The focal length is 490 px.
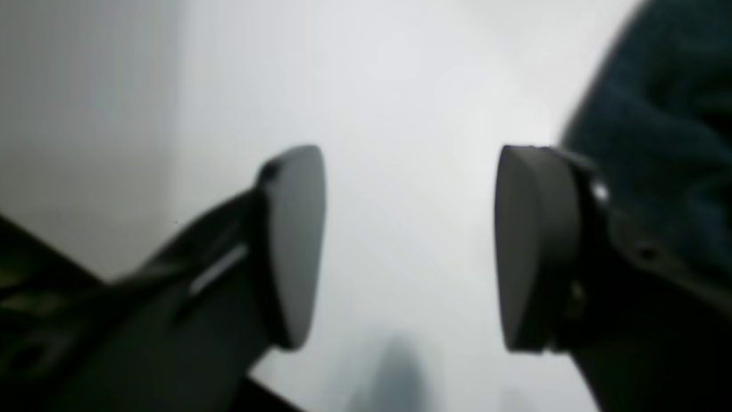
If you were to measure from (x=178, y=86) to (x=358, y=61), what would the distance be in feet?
0.241

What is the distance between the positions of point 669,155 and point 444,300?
0.100 metres

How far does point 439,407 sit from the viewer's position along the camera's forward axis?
0.473ft

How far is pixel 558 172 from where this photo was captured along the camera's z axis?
0.089 metres

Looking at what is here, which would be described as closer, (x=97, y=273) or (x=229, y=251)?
(x=229, y=251)

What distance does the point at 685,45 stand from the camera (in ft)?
0.613

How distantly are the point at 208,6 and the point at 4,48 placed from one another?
0.088m

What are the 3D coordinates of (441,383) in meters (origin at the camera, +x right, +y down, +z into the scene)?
(0.023, 0.054, 0.147)

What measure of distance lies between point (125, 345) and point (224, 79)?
0.522 feet

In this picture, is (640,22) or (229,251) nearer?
(229,251)

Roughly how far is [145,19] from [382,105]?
11.6 cm

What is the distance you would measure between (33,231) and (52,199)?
1.3cm

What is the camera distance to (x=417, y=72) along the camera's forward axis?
19.5cm

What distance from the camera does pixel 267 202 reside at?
0.090 metres

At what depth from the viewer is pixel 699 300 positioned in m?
0.061

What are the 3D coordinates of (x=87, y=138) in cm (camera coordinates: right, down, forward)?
(-10.7, -2.6, 20.0)

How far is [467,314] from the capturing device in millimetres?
154

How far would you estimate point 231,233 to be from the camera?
0.285ft

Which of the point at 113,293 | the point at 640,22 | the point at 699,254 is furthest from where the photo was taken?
the point at 640,22

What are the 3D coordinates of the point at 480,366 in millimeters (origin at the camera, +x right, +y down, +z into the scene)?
(36, 50, 147)

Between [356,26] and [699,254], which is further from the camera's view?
[356,26]

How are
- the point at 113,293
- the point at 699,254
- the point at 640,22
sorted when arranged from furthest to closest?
the point at 640,22, the point at 699,254, the point at 113,293

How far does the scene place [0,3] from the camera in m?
0.236
